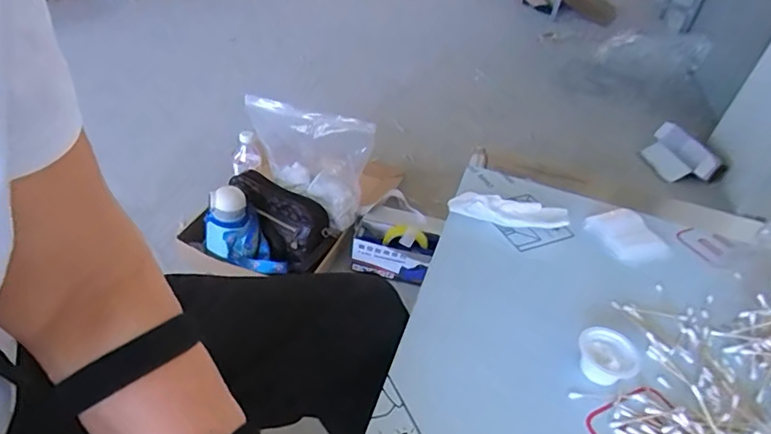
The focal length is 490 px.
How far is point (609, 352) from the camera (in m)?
0.453
